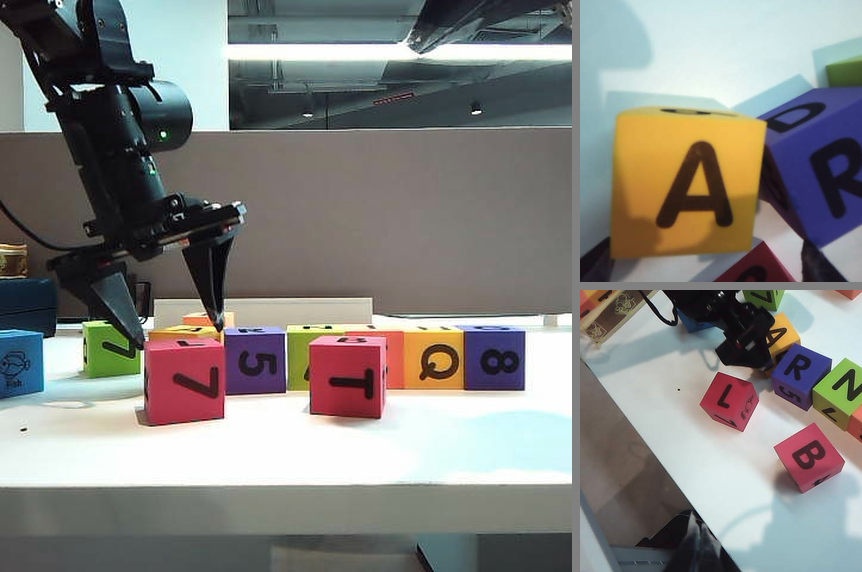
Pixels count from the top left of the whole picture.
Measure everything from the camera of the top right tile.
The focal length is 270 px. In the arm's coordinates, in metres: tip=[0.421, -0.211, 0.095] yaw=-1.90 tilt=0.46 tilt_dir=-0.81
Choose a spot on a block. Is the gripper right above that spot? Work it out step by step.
Block: at (687, 185)
Where the gripper would land: (706, 245)
Error right in the image ≈ -0.007 m
Error up in the image ≈ 0.023 m
Image right, in the arm's axes = (cos(yaw), sin(yaw)) = (cos(-1.90), sin(-1.90)) = (-0.323, -0.946)
Image up, in the arm's axes = (-sin(yaw), cos(yaw)) = (0.946, -0.323)
Move = error right * image right + error up * image up = -0.007 * (-0.323, -0.946) + 0.023 * (0.946, -0.323) = (0.024, -0.001) m
Goal = tip + move = (0.421, -0.211) + (0.024, -0.001) = (0.445, -0.212) m
Length of the move = sqrt(0.024^2 + (-0.001)^2) = 0.024 m
Lined up (within 0.02 m)? 0.024 >= 0.02, so no
